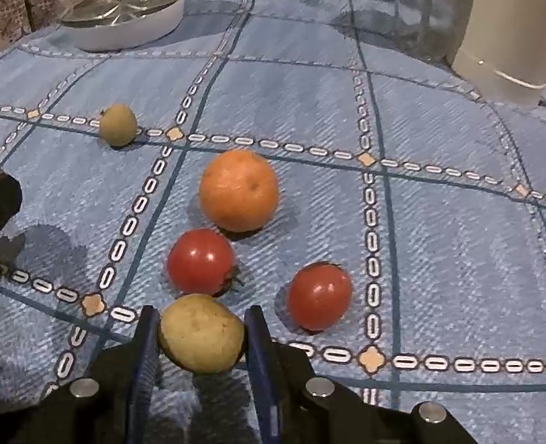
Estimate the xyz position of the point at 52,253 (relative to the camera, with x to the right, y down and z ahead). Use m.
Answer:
(-0.114, 0.017, 0.170)

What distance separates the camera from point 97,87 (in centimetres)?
27.5

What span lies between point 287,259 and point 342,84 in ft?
0.59

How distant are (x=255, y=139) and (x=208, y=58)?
12.9 centimetres

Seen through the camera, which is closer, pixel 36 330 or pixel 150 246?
pixel 36 330

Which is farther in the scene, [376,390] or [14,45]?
[14,45]

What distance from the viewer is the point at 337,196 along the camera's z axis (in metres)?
0.21

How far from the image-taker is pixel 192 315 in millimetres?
107

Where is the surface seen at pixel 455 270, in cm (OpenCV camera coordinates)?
(9.9, 2.5, 18.2)

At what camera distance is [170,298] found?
0.16 meters

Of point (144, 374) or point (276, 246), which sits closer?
point (144, 374)

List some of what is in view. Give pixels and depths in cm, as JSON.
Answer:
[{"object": "small tan fruit", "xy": [118, 124], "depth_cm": 22.0}, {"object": "small yellow fruit", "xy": [201, 334], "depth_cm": 10.4}]

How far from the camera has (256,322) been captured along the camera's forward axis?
11.1 cm

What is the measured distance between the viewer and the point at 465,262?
186 millimetres

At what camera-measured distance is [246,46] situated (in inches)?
13.32

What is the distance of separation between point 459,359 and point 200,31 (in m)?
0.39

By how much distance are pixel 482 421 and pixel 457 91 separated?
11.29 inches

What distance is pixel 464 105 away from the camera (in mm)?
292
